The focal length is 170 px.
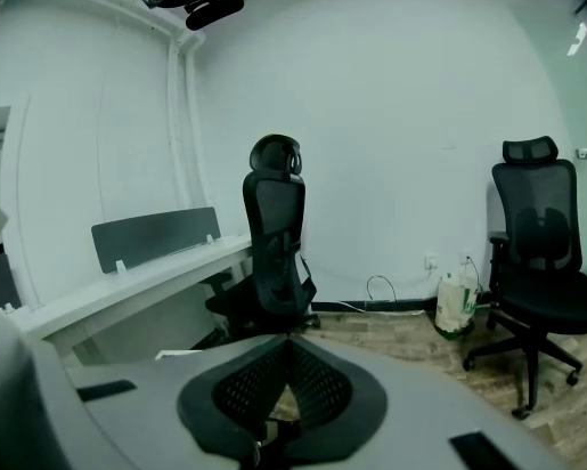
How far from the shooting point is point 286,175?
0.705 metres

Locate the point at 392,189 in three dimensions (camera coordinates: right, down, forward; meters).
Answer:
(0.604, -0.284, 0.970)

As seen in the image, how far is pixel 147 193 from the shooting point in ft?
2.907

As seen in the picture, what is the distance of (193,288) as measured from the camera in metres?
1.075

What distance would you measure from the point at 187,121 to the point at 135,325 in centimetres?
151.9

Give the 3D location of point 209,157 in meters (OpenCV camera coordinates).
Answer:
(-0.692, -0.650, 1.300)

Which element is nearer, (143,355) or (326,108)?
(143,355)

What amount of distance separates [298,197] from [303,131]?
0.525 metres

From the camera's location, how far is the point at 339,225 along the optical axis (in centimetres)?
112.3

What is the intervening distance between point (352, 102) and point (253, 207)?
0.979 m

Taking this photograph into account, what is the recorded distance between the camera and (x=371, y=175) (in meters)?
1.000

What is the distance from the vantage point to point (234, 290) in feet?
3.335

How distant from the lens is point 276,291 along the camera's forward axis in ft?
2.439

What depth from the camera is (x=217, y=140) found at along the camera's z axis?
1.260 meters

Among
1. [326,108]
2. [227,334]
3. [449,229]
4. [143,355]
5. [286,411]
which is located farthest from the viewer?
[227,334]

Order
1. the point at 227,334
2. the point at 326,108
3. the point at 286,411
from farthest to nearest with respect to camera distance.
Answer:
the point at 227,334 > the point at 326,108 > the point at 286,411

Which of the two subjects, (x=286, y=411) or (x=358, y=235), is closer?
(x=286, y=411)

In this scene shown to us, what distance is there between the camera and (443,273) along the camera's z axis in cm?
91.2

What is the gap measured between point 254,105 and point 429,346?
6.349ft

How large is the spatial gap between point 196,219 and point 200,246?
21.4 cm

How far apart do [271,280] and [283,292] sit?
87mm

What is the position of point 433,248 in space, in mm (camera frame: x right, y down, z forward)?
(890, 65, 923)

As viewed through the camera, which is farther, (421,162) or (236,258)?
(421,162)
